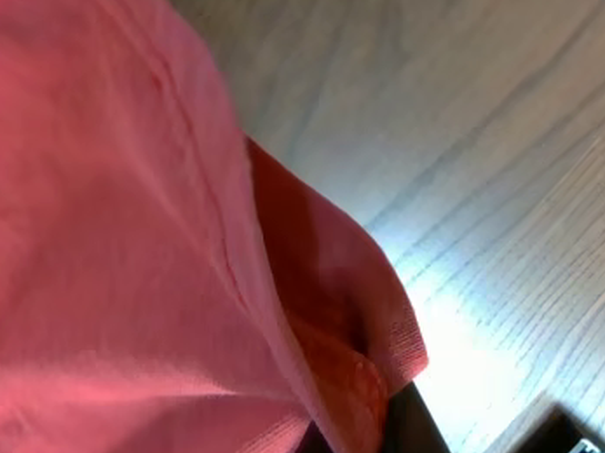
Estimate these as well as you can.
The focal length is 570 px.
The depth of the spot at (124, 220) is 8 inches.
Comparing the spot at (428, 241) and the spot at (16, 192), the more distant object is the spot at (428, 241).
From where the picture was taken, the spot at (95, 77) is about 8 inches away.
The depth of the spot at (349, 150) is 9 inches.
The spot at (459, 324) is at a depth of 11 inches.
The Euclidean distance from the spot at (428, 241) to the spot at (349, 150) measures 2 inches.
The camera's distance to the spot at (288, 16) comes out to 9 inches.
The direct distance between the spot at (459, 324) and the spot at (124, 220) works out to 7 inches.
